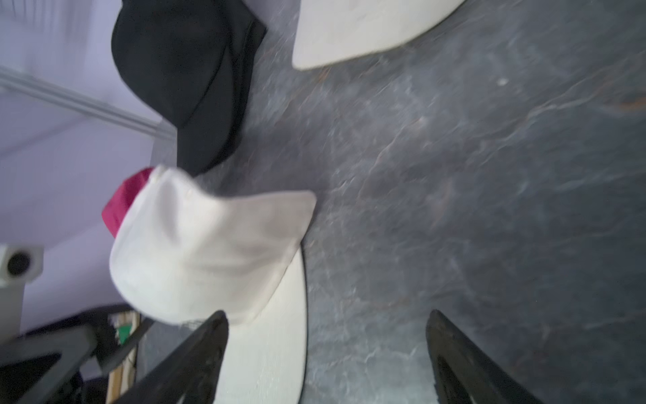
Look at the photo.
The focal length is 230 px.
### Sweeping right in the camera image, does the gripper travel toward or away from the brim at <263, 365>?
away from

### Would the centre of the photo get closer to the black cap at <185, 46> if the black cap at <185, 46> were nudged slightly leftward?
no

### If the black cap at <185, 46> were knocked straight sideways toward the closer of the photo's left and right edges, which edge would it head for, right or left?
left

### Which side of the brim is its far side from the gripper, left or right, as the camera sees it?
left

